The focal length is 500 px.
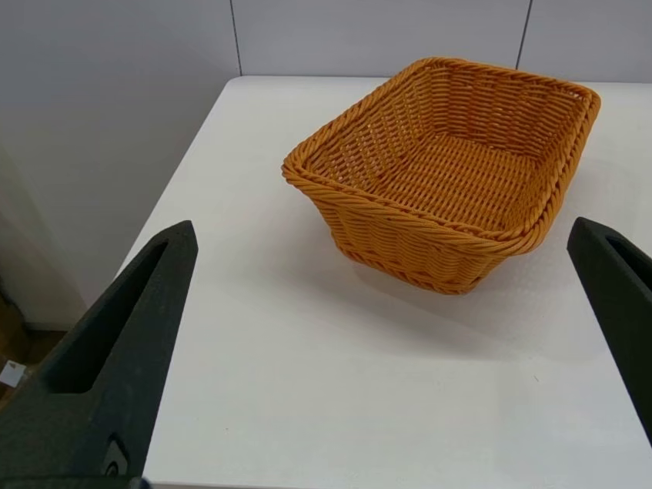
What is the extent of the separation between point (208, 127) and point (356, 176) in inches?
9.57

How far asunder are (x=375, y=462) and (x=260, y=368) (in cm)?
10.0

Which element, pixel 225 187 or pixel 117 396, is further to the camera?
pixel 225 187

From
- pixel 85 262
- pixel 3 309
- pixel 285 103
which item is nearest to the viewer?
pixel 285 103

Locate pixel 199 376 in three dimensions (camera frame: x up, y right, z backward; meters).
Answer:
(-0.089, -0.084, -0.337)

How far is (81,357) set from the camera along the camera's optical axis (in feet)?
0.27

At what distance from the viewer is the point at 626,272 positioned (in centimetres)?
9.5

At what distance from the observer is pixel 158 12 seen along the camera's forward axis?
673mm

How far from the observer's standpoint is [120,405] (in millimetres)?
77

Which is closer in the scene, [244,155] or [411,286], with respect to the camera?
[411,286]

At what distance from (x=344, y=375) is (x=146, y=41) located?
578mm

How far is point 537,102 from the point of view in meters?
0.50

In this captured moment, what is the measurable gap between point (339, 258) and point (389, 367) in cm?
11.7

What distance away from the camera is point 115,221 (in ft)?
3.01

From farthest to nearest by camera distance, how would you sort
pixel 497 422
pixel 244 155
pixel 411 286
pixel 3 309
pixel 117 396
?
pixel 3 309 > pixel 244 155 > pixel 411 286 > pixel 497 422 > pixel 117 396

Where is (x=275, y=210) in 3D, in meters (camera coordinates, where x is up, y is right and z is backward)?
(0.032, -0.047, -0.478)

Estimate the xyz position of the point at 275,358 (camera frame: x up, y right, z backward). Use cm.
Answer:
(-8.0, -3.4, -34.7)

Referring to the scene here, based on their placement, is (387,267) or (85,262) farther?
(85,262)

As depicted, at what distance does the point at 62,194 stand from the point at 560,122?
31.46 inches

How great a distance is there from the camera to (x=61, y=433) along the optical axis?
0.07 m

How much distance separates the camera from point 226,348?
0.35 metres

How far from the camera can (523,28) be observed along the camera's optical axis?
2.162 feet

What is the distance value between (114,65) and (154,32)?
81 mm
